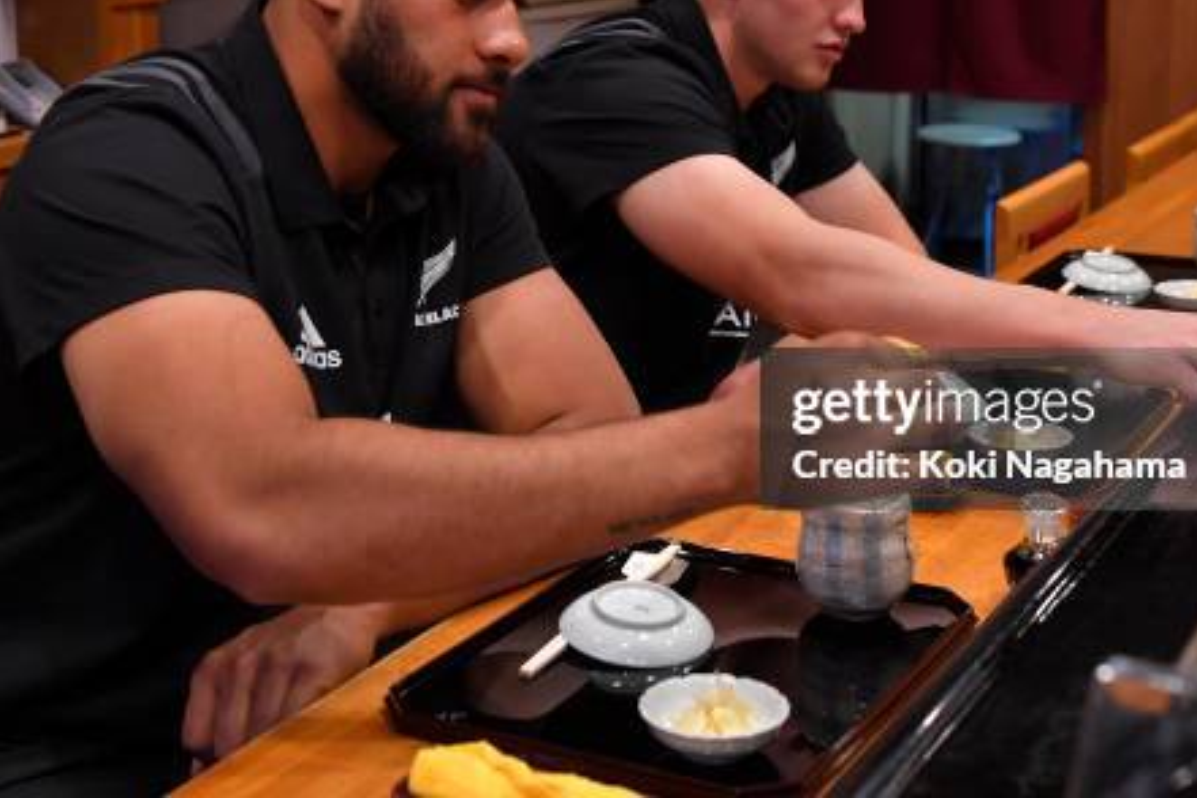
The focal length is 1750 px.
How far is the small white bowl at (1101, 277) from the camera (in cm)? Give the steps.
Edge pixels: (1064, 265), (1152, 289)
Physical span ≈ 14.4 cm
Span in the image = √((1152 - 1064)² + (289 - 265)²) = 91 px
Depth = focal length × physical span / span in the image = 1750 × 14.4 / 91 = 276.9 cm
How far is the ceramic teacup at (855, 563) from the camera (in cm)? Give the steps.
Edge pixels: (856, 501), (856, 617)
Physical span ≈ 9.8 cm
Span in the image = 617 - 501 = 116 px
Depth = focal length × physical span / span in the image = 1750 × 9.8 / 116 = 147.8 cm
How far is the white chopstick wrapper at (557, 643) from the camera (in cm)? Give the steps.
Edge pixels: (518, 672), (680, 542)
Physical span ≈ 19.1 cm
Span in the image = √((680 - 518)² + (672 - 542)²) = 208 px
Depth = focal length × physical span / span in the image = 1750 × 19.1 / 208 = 160.7 cm
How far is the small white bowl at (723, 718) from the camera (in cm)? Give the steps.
Edge pixels: (637, 710), (791, 710)
Physical span ≈ 11.3 cm
Span in the image = 791 - 637 = 154 px
Depth = focal length × physical span / span in the image = 1750 × 11.3 / 154 = 128.4 cm
